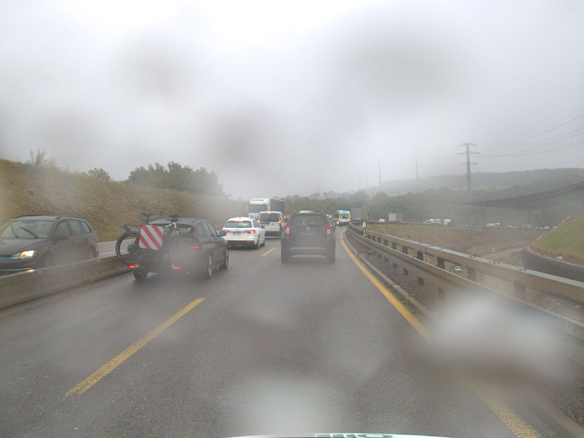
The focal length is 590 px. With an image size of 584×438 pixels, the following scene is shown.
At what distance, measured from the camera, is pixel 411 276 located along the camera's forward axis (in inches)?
551

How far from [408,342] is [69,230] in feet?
25.9

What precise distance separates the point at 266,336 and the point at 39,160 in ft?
184

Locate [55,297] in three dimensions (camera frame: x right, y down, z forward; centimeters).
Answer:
(-468, 149, 1188)

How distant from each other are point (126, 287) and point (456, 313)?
7029mm

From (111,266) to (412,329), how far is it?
9259mm

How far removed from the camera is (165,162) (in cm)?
1264

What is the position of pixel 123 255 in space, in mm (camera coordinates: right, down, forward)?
(-4334, 906, 15415)

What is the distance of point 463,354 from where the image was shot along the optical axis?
6528 mm

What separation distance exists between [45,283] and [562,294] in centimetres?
915

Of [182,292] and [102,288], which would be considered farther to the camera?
[102,288]

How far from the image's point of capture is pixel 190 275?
1301cm

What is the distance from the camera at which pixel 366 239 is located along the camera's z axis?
2442 centimetres

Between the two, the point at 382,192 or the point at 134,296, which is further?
the point at 382,192

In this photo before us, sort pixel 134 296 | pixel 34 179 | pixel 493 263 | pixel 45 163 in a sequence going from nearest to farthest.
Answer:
1. pixel 493 263
2. pixel 134 296
3. pixel 34 179
4. pixel 45 163

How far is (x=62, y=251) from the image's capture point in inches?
544

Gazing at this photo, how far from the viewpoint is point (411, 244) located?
13.3 metres

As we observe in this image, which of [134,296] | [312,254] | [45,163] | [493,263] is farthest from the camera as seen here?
[45,163]

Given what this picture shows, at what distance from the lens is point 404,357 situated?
650cm

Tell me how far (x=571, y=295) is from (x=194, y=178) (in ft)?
30.2

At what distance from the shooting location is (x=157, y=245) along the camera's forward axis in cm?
1265

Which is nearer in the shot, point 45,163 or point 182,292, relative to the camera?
point 182,292

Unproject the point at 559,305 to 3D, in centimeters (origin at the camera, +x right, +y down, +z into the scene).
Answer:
(248, 76, 537)
